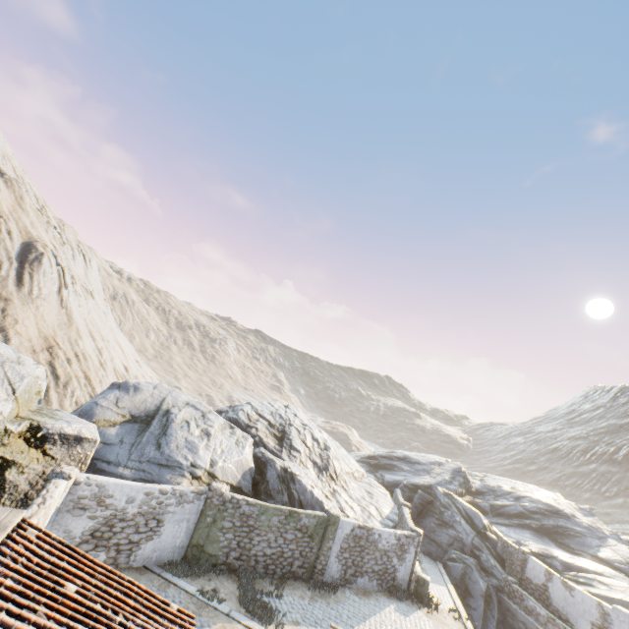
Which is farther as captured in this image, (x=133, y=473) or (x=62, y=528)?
(x=133, y=473)

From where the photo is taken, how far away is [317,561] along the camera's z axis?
15.6 metres

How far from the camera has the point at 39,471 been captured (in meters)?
11.4

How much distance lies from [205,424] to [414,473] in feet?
82.8

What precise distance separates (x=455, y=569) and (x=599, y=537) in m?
19.0

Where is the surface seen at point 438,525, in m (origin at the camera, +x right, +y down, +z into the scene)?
(10.11, 17.13, 25.56)

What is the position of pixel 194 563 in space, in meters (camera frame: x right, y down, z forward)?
(-5.16, 10.69, 13.49)

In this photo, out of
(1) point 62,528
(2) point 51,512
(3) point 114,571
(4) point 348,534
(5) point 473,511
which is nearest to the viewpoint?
(3) point 114,571

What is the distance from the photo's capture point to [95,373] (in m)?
31.5

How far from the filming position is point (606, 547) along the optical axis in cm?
2878

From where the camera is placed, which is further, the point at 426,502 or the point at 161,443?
the point at 426,502

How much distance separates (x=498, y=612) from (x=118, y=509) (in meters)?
25.8

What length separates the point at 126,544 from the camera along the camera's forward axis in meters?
12.2

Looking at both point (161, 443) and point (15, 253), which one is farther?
point (15, 253)

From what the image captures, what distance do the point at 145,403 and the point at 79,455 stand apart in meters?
5.81

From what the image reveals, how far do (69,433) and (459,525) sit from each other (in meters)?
27.7

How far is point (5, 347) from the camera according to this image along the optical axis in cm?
1318

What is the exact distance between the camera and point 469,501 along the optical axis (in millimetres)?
31547

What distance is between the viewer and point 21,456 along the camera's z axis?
10.9 meters

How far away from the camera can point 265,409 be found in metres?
28.1

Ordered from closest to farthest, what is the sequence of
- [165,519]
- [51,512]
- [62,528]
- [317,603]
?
[51,512], [62,528], [165,519], [317,603]

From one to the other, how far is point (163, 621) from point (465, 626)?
58.9 ft

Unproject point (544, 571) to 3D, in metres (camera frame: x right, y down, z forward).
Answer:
(15.53, 17.31, 21.19)
